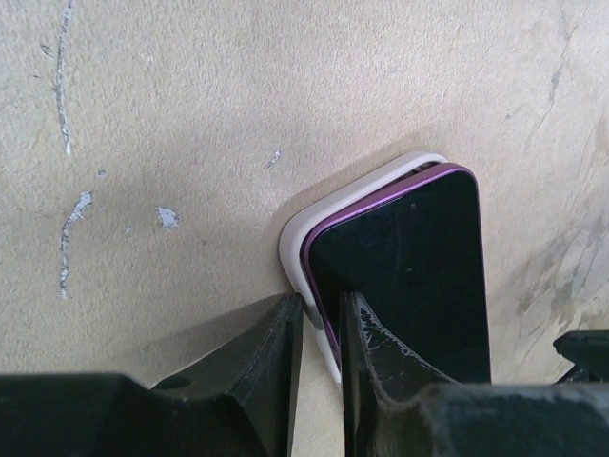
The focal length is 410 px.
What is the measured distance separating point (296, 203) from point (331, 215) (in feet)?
0.05

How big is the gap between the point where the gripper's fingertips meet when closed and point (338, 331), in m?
0.01

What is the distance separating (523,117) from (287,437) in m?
0.17

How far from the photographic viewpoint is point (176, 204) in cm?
12.3

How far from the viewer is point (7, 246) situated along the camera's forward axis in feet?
0.35

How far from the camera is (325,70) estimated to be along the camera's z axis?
0.13 meters

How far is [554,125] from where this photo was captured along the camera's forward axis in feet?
0.65

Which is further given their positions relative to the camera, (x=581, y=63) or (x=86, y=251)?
(x=581, y=63)

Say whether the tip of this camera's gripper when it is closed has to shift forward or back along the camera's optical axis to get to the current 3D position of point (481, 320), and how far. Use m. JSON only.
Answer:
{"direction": "forward", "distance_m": 0.024}

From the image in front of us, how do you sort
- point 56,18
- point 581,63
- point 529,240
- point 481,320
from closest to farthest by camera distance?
point 56,18
point 481,320
point 581,63
point 529,240

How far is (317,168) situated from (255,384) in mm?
85

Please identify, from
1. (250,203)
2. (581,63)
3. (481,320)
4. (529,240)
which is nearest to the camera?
(250,203)

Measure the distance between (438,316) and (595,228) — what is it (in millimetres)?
171

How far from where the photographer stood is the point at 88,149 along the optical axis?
108mm

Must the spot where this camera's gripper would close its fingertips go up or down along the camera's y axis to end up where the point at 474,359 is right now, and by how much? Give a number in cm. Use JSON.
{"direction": "down", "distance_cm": 3.4}

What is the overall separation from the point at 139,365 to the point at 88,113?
7.6cm

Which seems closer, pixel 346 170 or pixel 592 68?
pixel 346 170

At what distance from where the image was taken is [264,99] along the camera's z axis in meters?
0.12

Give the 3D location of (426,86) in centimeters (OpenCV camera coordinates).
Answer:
(4.7, -5.4, 15.2)

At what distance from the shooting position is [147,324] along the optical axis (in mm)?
130

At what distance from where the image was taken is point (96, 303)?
12.1 cm

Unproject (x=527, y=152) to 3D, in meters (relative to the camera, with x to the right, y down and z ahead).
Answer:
(0.112, -0.038, 0.194)

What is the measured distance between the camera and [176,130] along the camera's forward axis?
0.12 meters

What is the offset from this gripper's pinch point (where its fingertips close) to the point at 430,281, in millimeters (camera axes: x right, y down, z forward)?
(42, -6, 6)

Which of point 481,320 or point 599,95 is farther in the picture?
point 599,95

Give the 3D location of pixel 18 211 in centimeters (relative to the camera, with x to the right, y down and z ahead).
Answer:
(-6.9, -0.4, 10.6)

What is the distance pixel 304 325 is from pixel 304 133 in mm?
73
